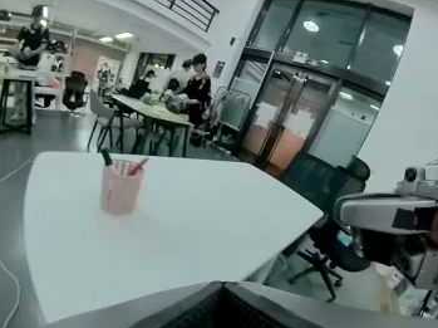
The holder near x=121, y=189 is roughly 0.08 meters across.
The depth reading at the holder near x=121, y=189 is 0.37 meters.
